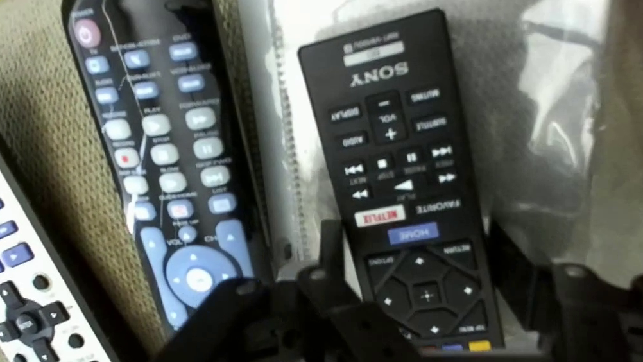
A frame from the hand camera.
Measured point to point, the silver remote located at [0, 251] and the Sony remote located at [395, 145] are 16.0 cm apart.
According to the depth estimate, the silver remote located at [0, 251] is 18.8 cm from the camera.
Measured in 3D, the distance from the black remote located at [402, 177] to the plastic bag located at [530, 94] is 4.9 cm.
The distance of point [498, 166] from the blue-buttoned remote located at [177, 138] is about 10.6 cm.
